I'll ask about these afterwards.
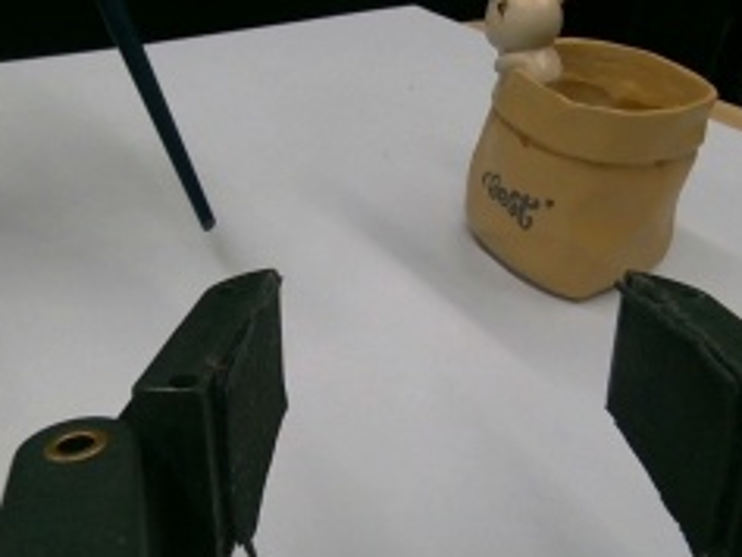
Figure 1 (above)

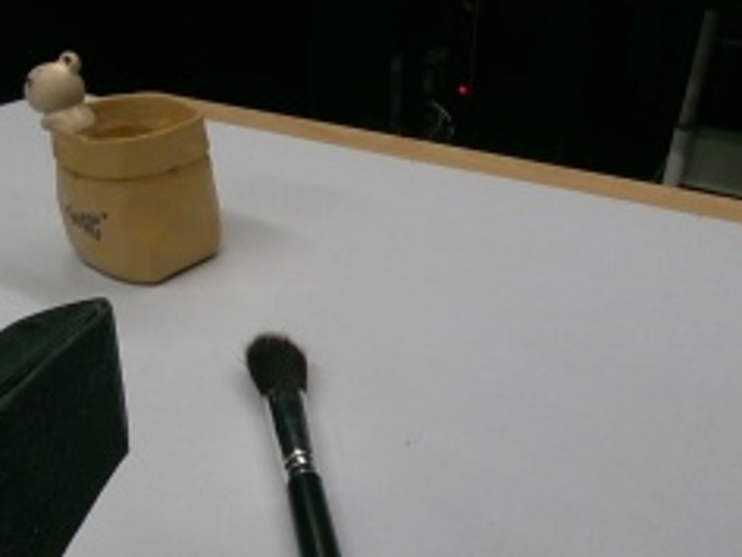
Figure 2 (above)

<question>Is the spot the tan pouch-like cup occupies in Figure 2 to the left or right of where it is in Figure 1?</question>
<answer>left</answer>
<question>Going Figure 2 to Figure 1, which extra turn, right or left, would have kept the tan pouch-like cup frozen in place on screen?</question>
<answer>right</answer>
